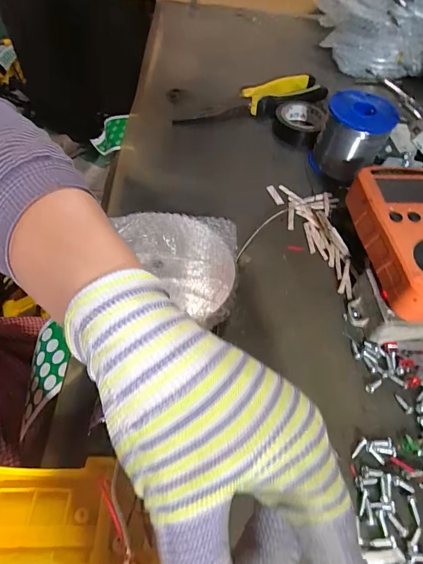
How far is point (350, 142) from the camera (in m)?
0.331
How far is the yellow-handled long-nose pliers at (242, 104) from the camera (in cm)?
42.5
